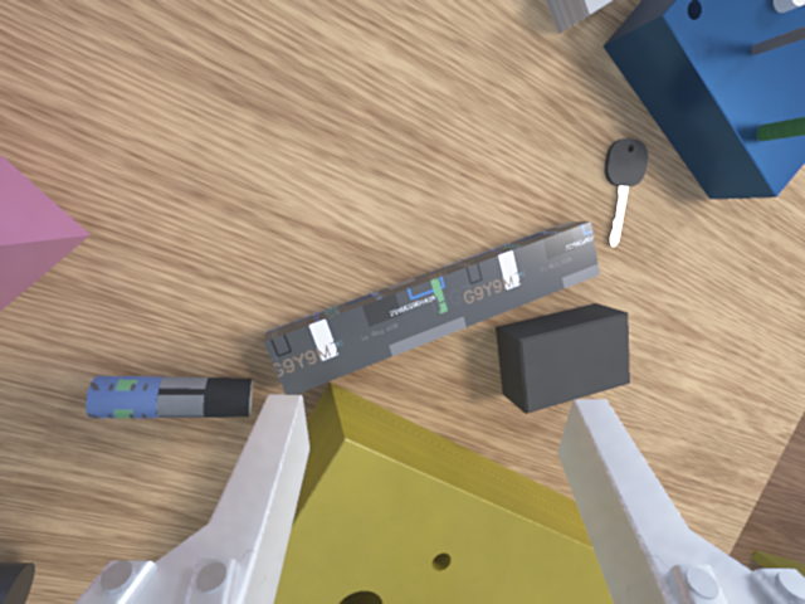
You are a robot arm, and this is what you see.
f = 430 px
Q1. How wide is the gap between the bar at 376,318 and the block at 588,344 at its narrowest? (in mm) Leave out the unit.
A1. 13

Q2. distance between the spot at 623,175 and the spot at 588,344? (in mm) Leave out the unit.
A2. 97

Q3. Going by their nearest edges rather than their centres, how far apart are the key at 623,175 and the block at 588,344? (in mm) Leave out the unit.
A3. 34

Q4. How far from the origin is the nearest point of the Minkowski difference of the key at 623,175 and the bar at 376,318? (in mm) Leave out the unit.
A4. 21

